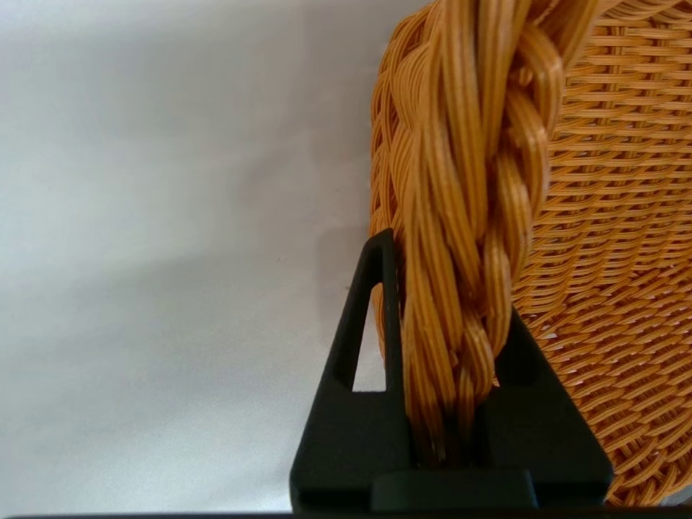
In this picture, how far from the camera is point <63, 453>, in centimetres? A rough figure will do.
15 cm
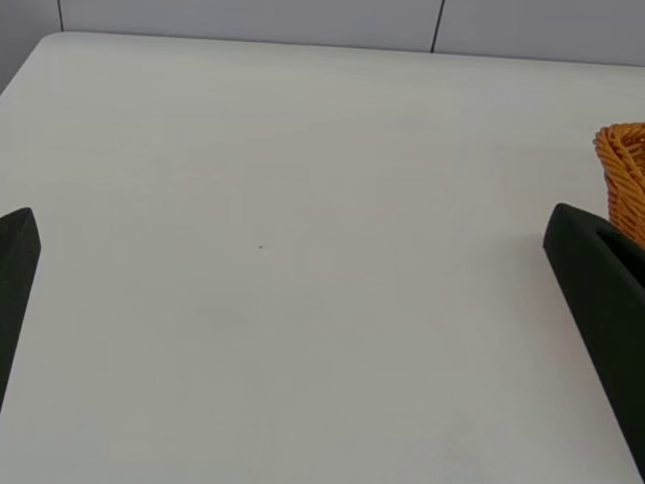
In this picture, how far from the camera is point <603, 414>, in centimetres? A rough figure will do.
37 cm
